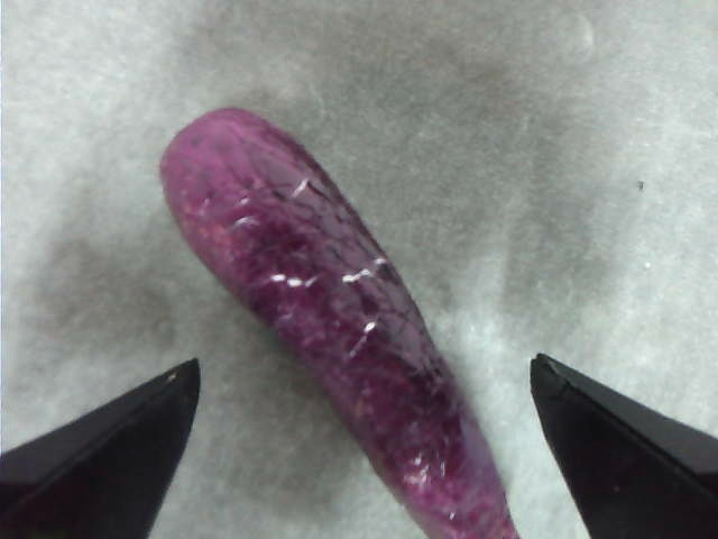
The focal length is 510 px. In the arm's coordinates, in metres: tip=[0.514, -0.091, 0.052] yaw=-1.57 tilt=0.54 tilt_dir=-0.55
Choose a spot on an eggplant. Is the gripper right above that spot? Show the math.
Eggplant: at (327, 314)
Going straight down, the gripper lands at: (367, 373)
Offset right in the picture ~ -0.013 m
Offset up in the picture ~ 0.015 m
Picture right, in the arm's axes = (cos(yaw), sin(yaw)) = (cos(-1.57), sin(-1.57)) = (0.001, -1.000)
Picture up, in the arm's axes = (-sin(yaw), cos(yaw)) = (1.000, 0.001)
Move = offset right * picture right + offset up * picture up = -0.013 * (0.001, -1.000) + 0.015 * (1.000, 0.001) = (0.015, 0.013) m
New position = tip + move = (0.514, -0.091) + (0.015, 0.013) = (0.529, -0.078) m
Length of the move = sqrt(0.015**2 + 0.013**2) = 0.01985 m
Lined up (within 0.02 m)? 0.01985 < 0.02, so yes
